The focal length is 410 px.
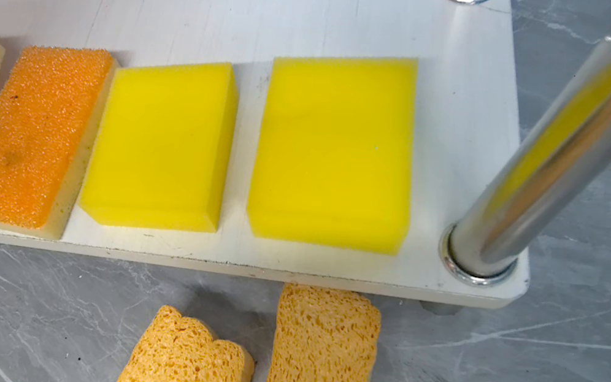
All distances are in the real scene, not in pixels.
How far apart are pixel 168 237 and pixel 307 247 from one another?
0.074 meters

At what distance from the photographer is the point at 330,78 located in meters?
0.218

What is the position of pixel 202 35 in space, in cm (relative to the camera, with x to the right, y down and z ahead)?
(-7.0, -9.6, 27.7)

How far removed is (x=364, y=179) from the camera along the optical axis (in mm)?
193

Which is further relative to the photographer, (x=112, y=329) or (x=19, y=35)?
(x=19, y=35)

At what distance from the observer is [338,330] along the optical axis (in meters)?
0.224

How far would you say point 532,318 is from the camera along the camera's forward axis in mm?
258

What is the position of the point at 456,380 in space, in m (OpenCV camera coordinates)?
(0.081, 0.099, 0.242)

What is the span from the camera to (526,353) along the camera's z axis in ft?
0.817

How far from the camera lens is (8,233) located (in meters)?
0.215

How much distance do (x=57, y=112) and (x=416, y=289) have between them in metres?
0.217

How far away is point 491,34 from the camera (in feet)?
0.863

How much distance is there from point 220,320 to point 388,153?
142mm

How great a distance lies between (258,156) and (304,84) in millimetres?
43

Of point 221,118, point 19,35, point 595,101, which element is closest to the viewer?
point 595,101

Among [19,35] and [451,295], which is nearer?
[451,295]

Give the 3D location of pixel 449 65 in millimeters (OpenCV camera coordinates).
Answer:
(75, -62, 255)

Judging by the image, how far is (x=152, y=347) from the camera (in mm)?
218

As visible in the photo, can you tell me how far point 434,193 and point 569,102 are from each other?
10.3 cm

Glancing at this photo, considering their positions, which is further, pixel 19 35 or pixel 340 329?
pixel 19 35

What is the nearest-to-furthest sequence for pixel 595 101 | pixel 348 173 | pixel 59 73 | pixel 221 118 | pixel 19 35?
pixel 595 101 → pixel 348 173 → pixel 221 118 → pixel 59 73 → pixel 19 35

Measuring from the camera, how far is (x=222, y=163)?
0.710ft

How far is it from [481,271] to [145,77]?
19.3 centimetres
